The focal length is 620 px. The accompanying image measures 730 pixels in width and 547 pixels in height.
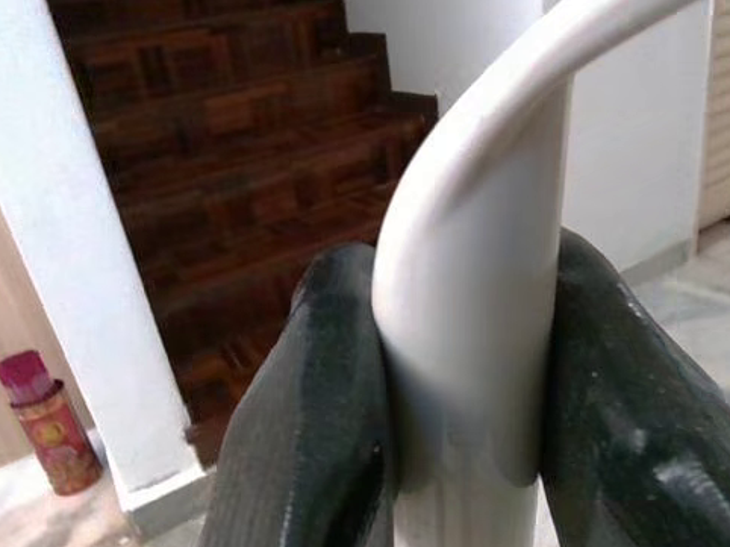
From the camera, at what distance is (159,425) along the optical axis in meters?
1.103

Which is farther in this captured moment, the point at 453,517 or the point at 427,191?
the point at 453,517

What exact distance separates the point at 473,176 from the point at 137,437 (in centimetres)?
115.1

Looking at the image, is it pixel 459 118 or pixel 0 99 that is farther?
pixel 0 99

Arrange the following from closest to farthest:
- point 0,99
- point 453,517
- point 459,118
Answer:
1. point 459,118
2. point 453,517
3. point 0,99

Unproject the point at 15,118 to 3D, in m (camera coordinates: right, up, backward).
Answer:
(-0.488, 0.216, -0.869)

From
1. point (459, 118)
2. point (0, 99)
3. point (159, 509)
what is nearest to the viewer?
point (459, 118)

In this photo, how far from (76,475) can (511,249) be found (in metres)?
1.436

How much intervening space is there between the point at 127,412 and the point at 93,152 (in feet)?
1.460

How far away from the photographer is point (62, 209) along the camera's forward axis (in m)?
0.921

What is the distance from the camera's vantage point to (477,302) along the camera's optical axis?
0.063 meters

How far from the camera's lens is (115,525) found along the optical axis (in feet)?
3.945

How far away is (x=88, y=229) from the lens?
94.4 centimetres

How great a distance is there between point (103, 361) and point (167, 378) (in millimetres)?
111

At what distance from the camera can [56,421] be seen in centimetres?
123.7

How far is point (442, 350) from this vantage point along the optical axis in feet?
0.215

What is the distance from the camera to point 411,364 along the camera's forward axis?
6.8 centimetres

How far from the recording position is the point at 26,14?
2.787 feet

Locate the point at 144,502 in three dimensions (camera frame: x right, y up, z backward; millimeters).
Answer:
(-400, -415, -1123)

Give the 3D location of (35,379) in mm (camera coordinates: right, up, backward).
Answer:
(-643, -207, -1213)

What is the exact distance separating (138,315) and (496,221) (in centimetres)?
103.6

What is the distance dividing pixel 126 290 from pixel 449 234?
3.333 feet

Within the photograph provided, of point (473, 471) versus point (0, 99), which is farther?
point (0, 99)
